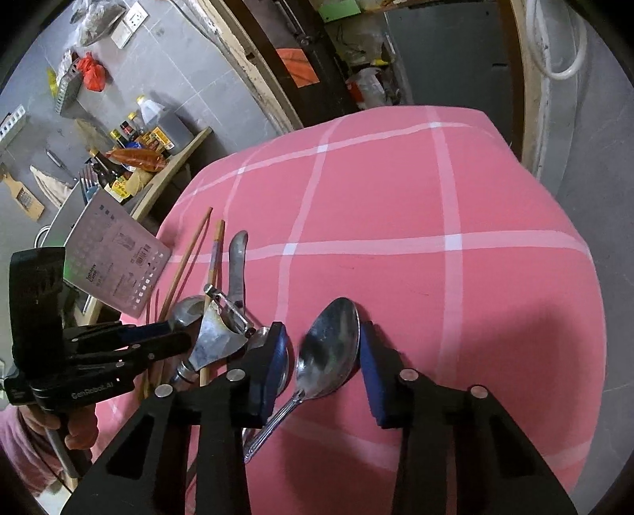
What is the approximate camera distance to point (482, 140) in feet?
0.41

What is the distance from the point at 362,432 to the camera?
3.43 inches

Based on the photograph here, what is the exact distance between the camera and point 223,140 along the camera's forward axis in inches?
26.40

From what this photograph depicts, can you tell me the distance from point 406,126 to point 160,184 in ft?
1.94

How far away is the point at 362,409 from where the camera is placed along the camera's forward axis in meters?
0.09

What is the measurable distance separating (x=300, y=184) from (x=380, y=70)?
147.0cm

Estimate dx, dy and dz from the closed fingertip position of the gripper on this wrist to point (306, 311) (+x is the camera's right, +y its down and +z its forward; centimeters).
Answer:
(-0.8, -1.1, 0.8)

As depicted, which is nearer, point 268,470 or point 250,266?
point 268,470

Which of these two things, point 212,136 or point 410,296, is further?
point 212,136

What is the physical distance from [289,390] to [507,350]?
0.351 ft

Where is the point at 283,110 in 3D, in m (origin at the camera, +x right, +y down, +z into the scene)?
(-0.095, -0.432, 0.573)

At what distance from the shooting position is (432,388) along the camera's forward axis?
0.221ft

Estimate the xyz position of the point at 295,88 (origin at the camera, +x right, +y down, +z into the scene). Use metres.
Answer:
(-0.070, -0.544, 0.596)

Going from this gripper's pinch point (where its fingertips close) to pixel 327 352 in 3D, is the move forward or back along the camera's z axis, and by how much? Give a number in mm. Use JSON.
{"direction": "back", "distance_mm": 21}

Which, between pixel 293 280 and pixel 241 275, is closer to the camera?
pixel 293 280

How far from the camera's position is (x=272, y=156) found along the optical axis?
23.8cm

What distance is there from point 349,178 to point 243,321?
4.86 inches

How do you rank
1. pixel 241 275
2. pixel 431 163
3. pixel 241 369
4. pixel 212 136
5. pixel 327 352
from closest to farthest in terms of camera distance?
pixel 241 369 → pixel 327 352 → pixel 431 163 → pixel 241 275 → pixel 212 136

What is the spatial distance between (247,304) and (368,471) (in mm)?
128

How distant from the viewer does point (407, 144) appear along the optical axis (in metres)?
0.16

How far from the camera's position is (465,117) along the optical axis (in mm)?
155

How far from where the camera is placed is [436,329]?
0.10 m

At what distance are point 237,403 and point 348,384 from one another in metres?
0.06

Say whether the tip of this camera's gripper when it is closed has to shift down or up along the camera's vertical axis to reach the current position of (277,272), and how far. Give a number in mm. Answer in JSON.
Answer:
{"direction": "up", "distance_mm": 33}

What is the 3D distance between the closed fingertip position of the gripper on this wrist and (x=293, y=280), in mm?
39

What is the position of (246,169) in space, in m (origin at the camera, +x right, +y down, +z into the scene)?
(-0.079, -0.107, 0.247)

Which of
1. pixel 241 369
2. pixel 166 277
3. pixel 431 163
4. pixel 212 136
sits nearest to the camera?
pixel 241 369
